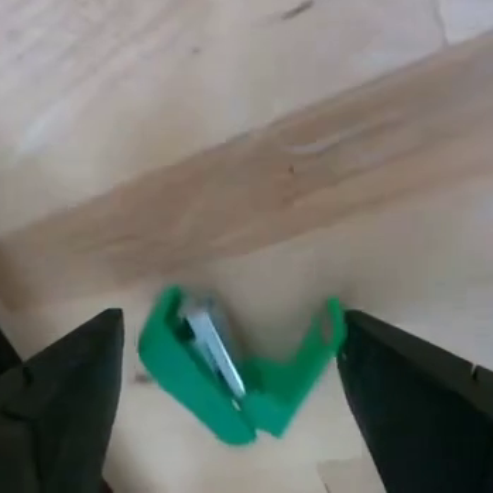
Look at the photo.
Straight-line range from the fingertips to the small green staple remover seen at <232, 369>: 1 centimetre.
